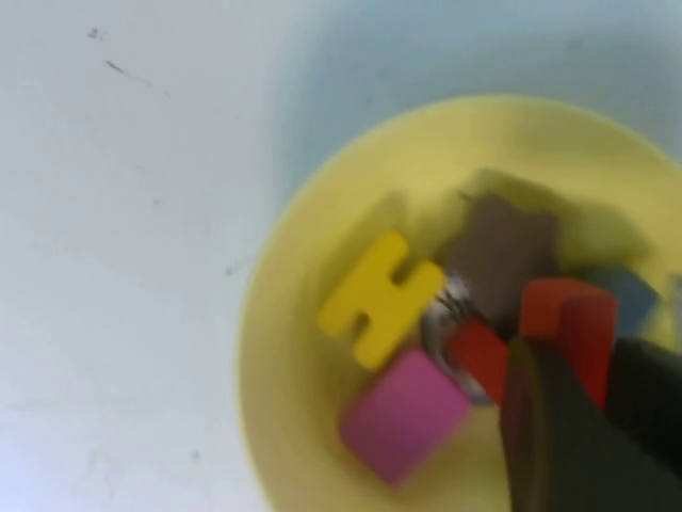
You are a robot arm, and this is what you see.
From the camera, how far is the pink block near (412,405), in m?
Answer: 0.187m
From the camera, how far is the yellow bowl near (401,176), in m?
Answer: 0.186m
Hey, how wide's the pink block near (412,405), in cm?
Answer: 3.4cm
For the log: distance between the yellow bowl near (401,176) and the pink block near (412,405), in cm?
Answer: 6.7cm
